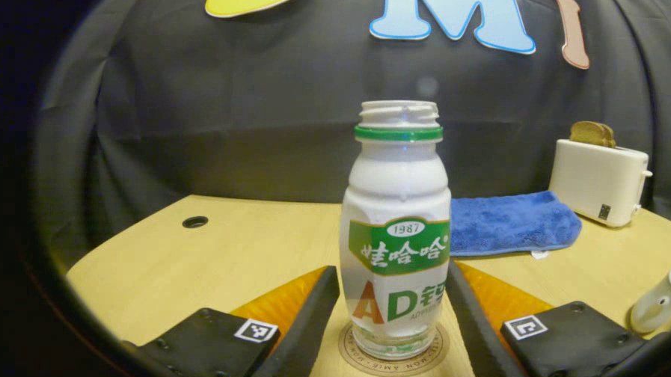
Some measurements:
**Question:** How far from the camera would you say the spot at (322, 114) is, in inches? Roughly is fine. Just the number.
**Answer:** 17

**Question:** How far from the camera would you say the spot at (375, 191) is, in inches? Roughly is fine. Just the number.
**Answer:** 4

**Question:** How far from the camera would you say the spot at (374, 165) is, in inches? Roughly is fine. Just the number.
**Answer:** 4

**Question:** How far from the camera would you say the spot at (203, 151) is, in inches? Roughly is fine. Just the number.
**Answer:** 19

